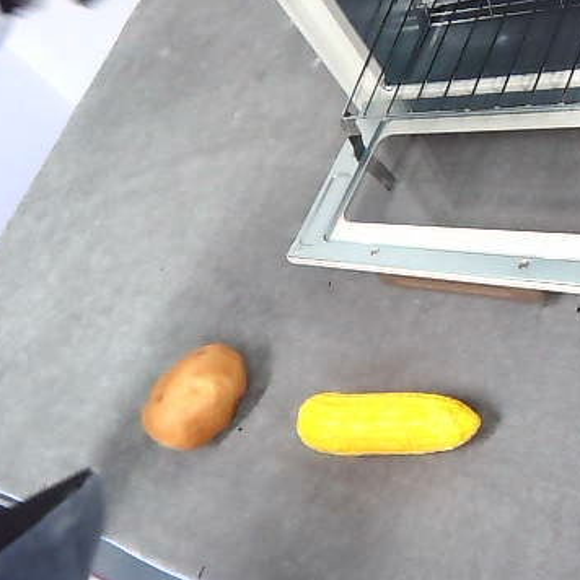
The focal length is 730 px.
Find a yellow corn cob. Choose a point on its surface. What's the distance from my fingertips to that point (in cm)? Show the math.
Where the fingertips would meet: at (366, 486), depth ~ 13.4 cm
Yellow corn cob: at (341, 424), depth ~ 49.1 cm
Forward = object depth - fingertip depth = 49.1 - 13.4 = 35.7 cm
Right of the fingertips ~ -1.7 cm
Down from the fingertips ~ 2.7 cm
Distance = sqrt(forward**2 + right**2 + down**2) = sqrt(35.7**2 + (-1.7)**2 + 2.7**2) = 35.8 cm
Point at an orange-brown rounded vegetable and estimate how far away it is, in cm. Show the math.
Pixel: (193, 403)
Opposite edges: (155, 440), (240, 355)
Size in the image = sqrt((240 - 155)**2 + (440 - 355)**2) = 120 px
Real size ~ 9.3 cm
Distance = focal length * real size / size in the image = 730 * 9.3 / 120 = 56.6 cm
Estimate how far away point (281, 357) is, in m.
0.601
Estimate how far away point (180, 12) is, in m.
0.955
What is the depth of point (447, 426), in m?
0.460
